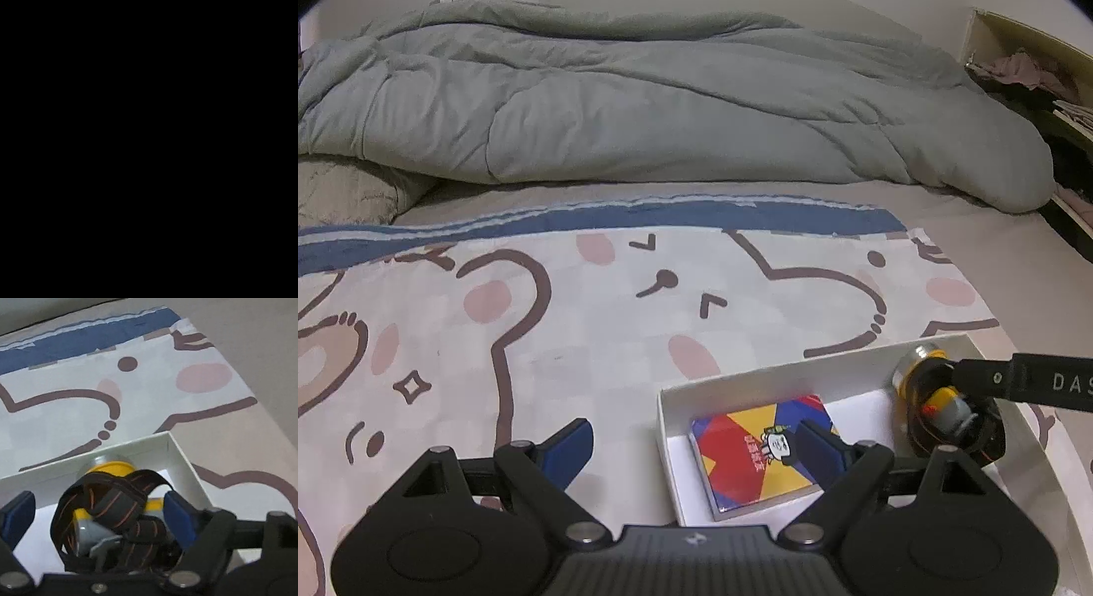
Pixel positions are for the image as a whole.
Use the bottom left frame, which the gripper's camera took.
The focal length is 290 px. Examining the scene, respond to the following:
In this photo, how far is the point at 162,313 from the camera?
1.417 feet

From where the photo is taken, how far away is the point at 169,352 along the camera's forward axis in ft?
1.147

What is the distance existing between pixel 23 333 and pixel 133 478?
1.207 feet

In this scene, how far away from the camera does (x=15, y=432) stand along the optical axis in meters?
0.293

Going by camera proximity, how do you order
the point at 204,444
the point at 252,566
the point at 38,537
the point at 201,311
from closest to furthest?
1. the point at 252,566
2. the point at 38,537
3. the point at 204,444
4. the point at 201,311

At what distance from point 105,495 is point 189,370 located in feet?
0.662

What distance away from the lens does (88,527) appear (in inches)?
7.01

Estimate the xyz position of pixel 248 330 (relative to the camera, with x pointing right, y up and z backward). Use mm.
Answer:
(165, 181, -421)

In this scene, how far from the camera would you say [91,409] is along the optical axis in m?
0.315

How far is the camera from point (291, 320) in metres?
0.444

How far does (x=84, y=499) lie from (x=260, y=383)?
0.270 metres

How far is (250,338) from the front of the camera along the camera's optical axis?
40.8cm

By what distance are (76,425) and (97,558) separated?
6.52 inches

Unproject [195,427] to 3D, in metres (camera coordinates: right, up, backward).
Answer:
(0.047, 0.019, -0.289)

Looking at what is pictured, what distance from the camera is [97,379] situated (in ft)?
1.114

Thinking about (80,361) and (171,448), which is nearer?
(171,448)

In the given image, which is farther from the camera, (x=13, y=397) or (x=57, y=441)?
(x=13, y=397)
